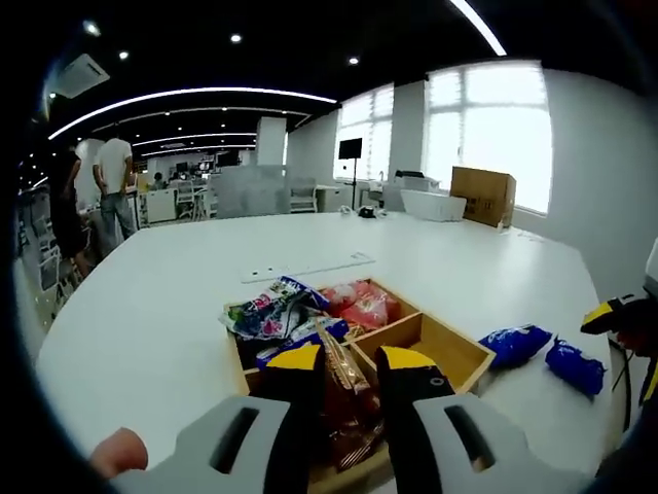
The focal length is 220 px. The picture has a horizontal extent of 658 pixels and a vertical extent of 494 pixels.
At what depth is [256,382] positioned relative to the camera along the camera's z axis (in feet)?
0.44

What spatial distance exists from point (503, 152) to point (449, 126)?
827 mm

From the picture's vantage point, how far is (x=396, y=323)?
20.8cm

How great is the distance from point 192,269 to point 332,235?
1.422ft

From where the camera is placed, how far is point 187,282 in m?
0.32

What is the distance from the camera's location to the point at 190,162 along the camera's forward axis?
4.79 metres

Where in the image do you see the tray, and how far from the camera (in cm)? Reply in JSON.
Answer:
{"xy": [452, 345], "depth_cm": 19.3}

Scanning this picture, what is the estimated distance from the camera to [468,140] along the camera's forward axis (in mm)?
2083

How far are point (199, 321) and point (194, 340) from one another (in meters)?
0.04

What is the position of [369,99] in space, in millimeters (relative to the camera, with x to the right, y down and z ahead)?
(447, -2821, 3410)

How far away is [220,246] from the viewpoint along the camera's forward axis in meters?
0.51

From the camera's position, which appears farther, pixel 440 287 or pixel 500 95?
pixel 500 95

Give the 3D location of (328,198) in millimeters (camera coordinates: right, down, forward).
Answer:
(-282, -786, 3391)

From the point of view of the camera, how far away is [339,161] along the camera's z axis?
4.35 meters

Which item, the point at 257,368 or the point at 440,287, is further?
the point at 440,287

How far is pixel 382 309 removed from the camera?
0.765 ft

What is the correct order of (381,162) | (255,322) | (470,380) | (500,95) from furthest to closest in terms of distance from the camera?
1. (381,162)
2. (500,95)
3. (255,322)
4. (470,380)

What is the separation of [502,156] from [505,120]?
44.8 centimetres
